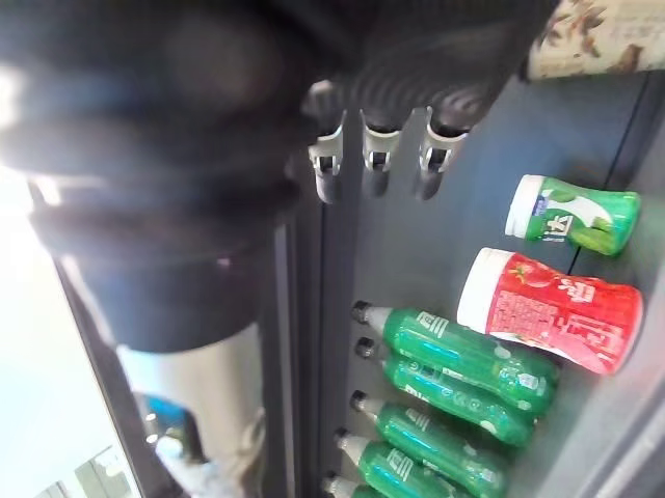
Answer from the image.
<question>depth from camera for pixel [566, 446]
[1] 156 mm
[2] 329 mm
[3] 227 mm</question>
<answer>[3]</answer>
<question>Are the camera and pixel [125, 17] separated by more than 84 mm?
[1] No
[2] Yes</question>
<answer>[1]</answer>
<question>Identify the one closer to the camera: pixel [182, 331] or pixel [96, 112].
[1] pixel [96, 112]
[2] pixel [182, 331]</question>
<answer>[1]</answer>
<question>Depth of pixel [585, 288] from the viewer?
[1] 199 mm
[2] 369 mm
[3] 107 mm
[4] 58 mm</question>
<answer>[1]</answer>
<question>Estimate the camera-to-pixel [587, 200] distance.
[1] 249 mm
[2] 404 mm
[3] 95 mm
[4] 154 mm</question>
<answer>[1]</answer>
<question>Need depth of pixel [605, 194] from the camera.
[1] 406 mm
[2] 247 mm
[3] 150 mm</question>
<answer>[2]</answer>
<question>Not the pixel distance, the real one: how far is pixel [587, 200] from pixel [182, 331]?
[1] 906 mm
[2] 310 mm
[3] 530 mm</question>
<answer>[2]</answer>
